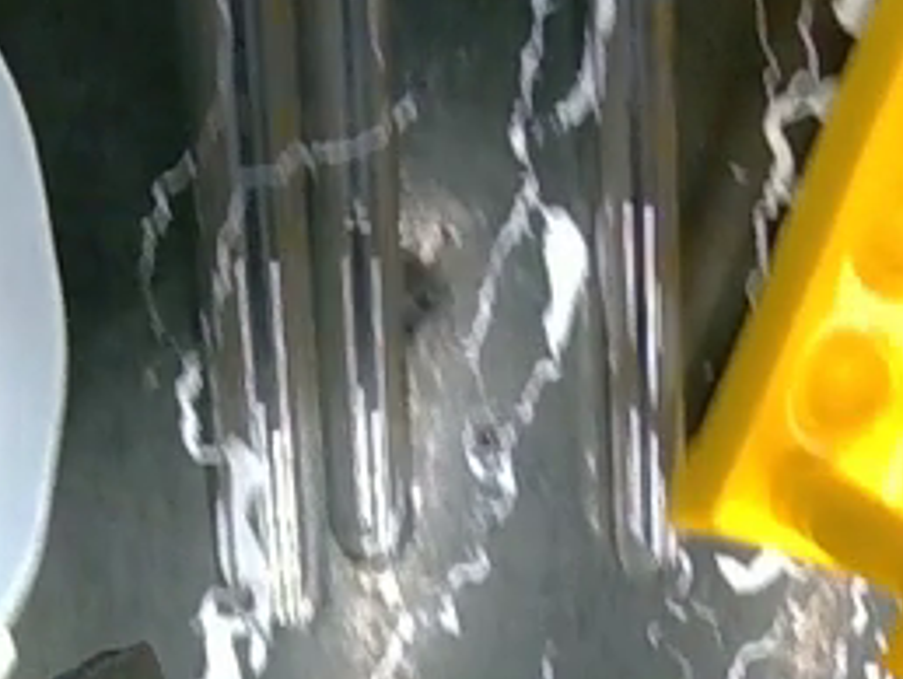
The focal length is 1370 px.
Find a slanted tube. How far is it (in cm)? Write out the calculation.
Location: (358, 64)
Opposite edges: (307, 113), (395, 109)
Size in pixels = √((395 - 307)² + (113 - 109)²) = 88 px
Physical size ≈ 1.5 cm
Depth = focal length × physical size / size in pixels = 1370 × 1.5 / 88 = 23.4 cm
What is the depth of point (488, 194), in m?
0.248
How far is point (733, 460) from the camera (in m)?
0.268
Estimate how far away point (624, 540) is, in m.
0.280
